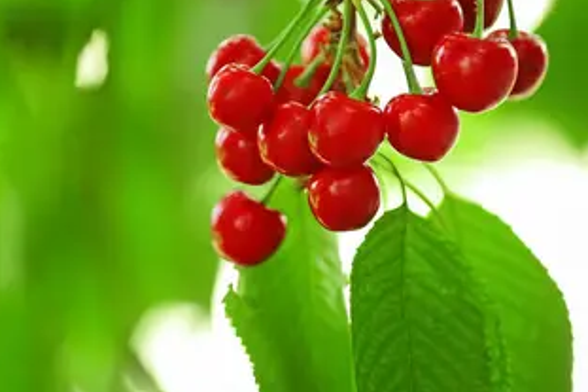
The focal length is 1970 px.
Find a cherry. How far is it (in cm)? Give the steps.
Location: (422, 25)
Endpoints: (388, 44), (460, 6)
Size in the image = sqrt((460 - 388)**2 + (44 - 6)**2) = 81 px
Actual size ~ 2.0 cm
Distance = focal length * actual size / size in the image = 1970 * 2.0 / 81 = 48.6 cm
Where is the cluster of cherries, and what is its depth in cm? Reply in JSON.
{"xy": [350, 120], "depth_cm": 46.9}
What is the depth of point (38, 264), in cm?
81.6
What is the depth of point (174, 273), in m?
0.86
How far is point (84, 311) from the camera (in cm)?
83.9
